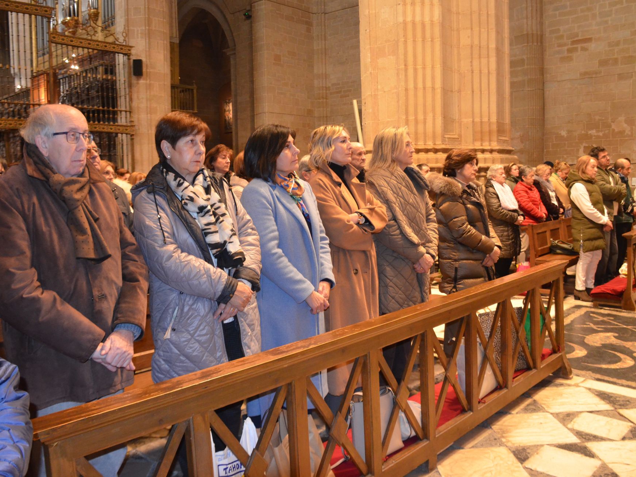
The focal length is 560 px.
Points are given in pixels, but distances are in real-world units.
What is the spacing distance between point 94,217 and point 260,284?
880 millimetres

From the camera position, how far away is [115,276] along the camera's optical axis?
209 centimetres

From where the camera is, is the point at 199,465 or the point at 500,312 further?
the point at 500,312

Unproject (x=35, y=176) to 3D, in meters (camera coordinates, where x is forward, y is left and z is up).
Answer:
(1.92, 0.97, 0.21)

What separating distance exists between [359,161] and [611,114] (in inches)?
452

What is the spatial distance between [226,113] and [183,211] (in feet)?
58.0

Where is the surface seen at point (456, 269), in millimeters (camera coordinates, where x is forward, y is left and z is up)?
(4038, -1011, -229)

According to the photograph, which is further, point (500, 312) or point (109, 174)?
point (109, 174)

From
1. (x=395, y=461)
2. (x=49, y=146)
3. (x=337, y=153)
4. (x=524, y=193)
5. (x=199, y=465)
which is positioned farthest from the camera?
(x=524, y=193)

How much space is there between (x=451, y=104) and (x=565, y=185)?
70.7 inches

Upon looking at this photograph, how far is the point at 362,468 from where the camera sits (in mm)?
2220

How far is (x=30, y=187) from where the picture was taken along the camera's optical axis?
1.92 m

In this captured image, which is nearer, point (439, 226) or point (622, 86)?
point (439, 226)

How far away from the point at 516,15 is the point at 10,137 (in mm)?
11259

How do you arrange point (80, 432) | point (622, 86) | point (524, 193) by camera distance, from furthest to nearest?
point (622, 86)
point (524, 193)
point (80, 432)

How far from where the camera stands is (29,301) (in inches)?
70.6

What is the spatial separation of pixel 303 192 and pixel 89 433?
1638mm

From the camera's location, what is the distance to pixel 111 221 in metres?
2.15

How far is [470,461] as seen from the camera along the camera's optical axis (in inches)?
103

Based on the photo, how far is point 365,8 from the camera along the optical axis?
22.8 feet

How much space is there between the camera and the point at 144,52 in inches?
399

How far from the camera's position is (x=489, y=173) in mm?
5989

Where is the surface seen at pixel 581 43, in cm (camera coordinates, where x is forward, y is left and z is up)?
(1280, -613, 454)
